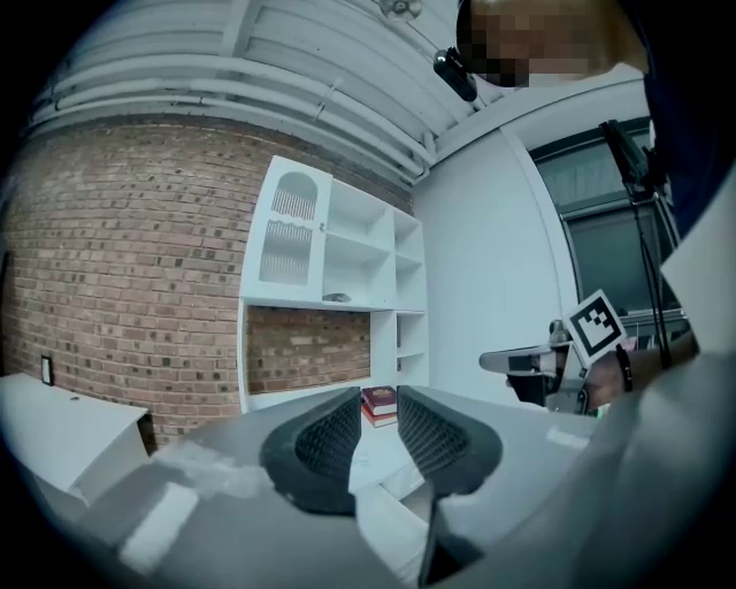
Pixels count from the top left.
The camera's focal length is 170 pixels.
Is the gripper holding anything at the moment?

No, the gripper's jaws are open and nothing is held between them.

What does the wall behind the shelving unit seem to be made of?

It seems to be made of reddish-brown brick.

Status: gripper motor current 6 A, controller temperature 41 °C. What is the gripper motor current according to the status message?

The gripper motor current is 6 A.

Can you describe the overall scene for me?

This is a wide fisheye view of a room with a white shelving unit and a white ceiling with exposed pipes. A white desk is on the left, and part of a person and a black-and-white square marker are on the right. Dark gripper jaws are in the foreground.

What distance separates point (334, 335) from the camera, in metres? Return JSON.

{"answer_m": 1.013}

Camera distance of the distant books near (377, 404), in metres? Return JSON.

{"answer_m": 0.676}

